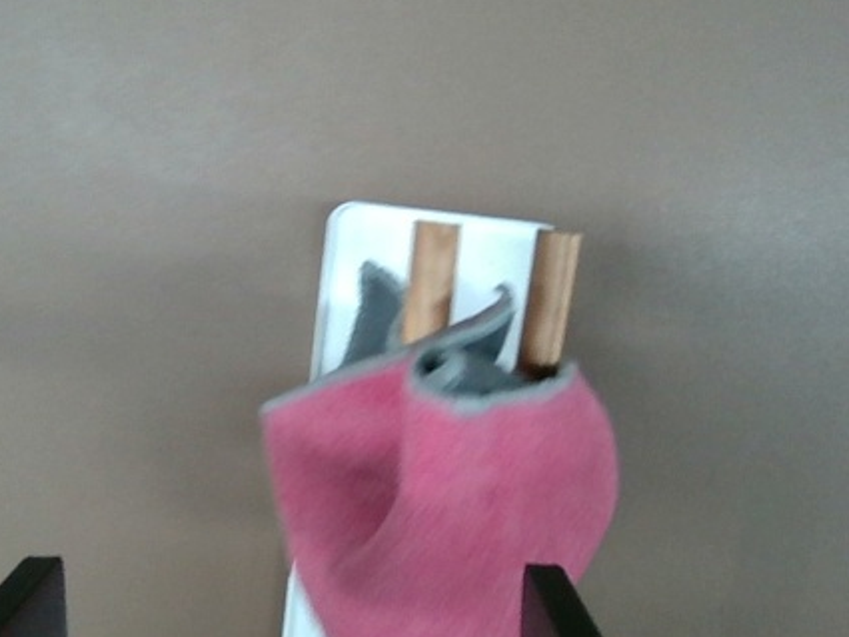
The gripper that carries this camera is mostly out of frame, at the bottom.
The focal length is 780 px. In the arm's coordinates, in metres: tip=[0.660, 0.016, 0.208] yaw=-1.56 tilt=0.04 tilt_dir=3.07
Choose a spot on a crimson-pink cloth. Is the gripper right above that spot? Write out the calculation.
Crimson-pink cloth: at (420, 494)
Where the gripper would land: (312, 475)
Error right in the picture ~ 0.031 m
Error up in the picture ~ 0.006 m (measured in the arm's xy plane; from this camera angle, the point appears below the landing spot)
Picture right, in the arm's axes = (cos(yaw), sin(yaw)) = (cos(-1.56), sin(-1.56)) = (0.011, -1.000)
Picture up, in the arm's axes = (-sin(yaw), cos(yaw)) = (1.000, 0.011)
Move = error right * picture right + error up * picture up = 0.031 * (0.011, -1.000) + 0.006 * (1.000, 0.011) = (0.006, -0.031) m
Goal = tip + move = (0.660, 0.016) + (0.006, -0.031) = (0.666, -0.015) m
Length of the move = sqrt(0.006**2 + (-0.031)**2) = 0.032 m
Lined up (within 0.02 m)? 0.032 >= 0.02, so no
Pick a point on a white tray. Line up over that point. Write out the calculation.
White tray: at (366, 230)
Where the gripper would land: (312, 475)
Error right in the picture ~ 0.022 m
Error up in the picture ~ 0.075 m
Picture right, in the arm's axes = (cos(yaw), sin(yaw)) = (cos(-1.56), sin(-1.56)) = (0.011, -1.000)
Picture up, in the arm's axes = (-sin(yaw), cos(yaw)) = (1.000, 0.011)
Move = error right * picture right + error up * picture up = 0.022 * (0.011, -1.000) + 0.075 * (1.000, 0.011) = (0.075, -0.021) m
Goal = tip + move = (0.660, 0.016) + (0.075, -0.021) = (0.735, -0.005) m
Length of the move = sqrt(0.075**2 + (-0.021)**2) = 0.078 m
Lined up already (within 0.02 m)? 0.078 >= 0.02, so no
